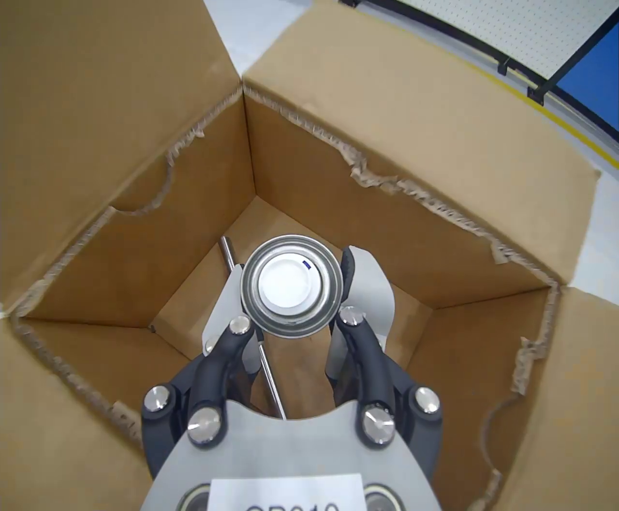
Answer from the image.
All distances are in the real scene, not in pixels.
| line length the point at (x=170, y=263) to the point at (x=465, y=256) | 11.0 inches |
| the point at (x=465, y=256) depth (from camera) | 7.8 inches |
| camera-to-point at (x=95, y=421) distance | 4.4 inches |
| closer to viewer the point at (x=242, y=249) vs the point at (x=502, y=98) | the point at (x=502, y=98) |
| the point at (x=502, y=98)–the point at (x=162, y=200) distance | 11.9 inches |
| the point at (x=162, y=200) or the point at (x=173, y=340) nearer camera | the point at (x=162, y=200) |
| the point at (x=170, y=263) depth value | 9.4 inches |
